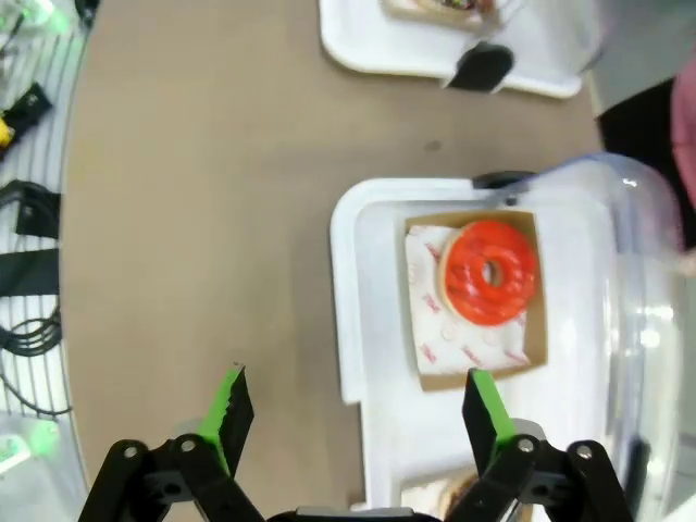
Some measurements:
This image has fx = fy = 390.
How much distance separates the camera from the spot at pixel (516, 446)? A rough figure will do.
9 cm.

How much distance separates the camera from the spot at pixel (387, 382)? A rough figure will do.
33 cm.

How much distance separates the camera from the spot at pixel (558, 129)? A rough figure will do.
39 cm.

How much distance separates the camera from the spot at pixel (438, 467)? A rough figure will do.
33 cm.

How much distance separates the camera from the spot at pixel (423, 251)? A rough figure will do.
34 cm.

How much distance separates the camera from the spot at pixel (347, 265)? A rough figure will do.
31 cm.

